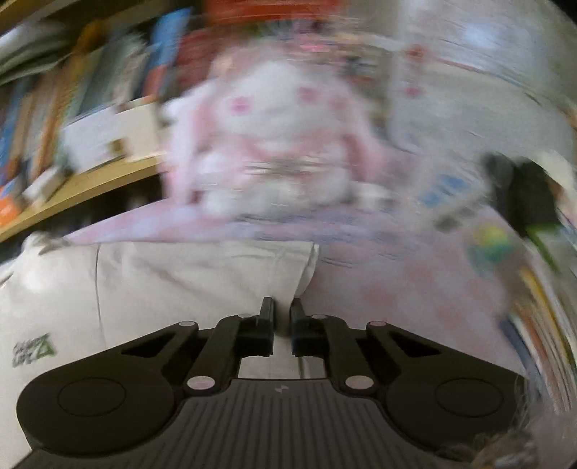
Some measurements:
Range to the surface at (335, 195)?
27.4 centimetres
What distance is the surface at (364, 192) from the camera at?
28.0 centimetres
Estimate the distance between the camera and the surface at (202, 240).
26.7 centimetres
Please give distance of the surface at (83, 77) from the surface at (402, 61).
43.7 centimetres
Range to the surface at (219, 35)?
26.7 centimetres
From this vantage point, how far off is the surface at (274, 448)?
3.7 centimetres
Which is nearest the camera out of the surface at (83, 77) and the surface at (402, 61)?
the surface at (83, 77)
